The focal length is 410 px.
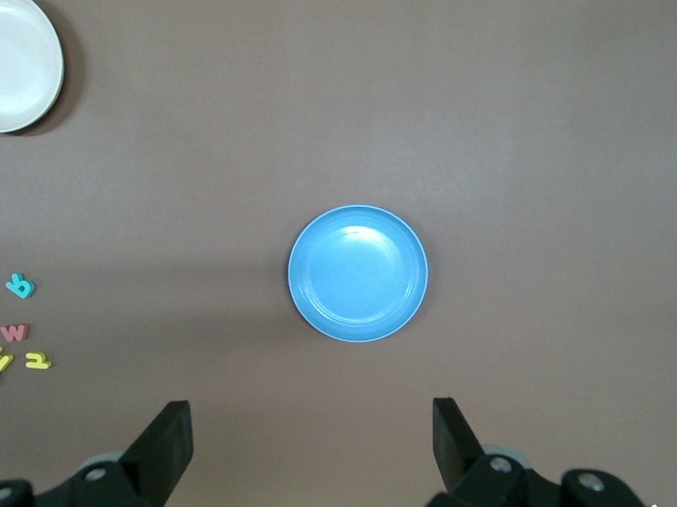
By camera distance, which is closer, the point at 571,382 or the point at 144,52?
the point at 144,52

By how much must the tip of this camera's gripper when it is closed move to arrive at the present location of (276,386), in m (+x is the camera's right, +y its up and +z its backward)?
(-0.087, -0.140, -0.460)

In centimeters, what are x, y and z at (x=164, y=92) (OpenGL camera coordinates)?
(-25.1, 23.3, -57.9)

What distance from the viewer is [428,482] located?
2.091ft

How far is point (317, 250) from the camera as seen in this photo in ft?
1.946

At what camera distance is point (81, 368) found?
2.054 ft

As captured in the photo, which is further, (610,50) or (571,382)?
(571,382)

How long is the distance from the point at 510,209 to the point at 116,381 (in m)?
0.648

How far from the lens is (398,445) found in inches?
24.84

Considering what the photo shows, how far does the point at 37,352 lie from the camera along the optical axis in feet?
2.048

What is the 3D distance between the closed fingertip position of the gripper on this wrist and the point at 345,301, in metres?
0.437

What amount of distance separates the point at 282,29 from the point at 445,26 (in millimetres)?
227

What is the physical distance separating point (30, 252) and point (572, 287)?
2.656 ft

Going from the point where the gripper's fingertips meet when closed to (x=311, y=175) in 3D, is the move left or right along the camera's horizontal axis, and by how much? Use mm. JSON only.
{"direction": "left", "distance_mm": 31}

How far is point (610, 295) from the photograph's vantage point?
59.9cm

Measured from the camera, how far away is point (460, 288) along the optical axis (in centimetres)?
60.2

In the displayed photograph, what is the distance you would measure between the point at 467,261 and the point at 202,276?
1.281ft

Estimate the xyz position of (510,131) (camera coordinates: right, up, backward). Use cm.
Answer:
(24.0, 17.6, -57.7)

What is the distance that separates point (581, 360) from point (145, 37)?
79.1cm

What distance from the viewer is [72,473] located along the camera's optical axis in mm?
646

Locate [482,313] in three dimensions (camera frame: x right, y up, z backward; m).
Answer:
(0.211, -0.086, -0.606)

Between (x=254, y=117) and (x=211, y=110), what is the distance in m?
0.063

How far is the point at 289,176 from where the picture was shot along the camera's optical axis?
58.9cm

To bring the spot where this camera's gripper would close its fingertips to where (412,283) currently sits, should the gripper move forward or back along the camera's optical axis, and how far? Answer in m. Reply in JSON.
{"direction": "forward", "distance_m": 0.426}

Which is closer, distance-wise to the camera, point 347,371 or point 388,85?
point 388,85
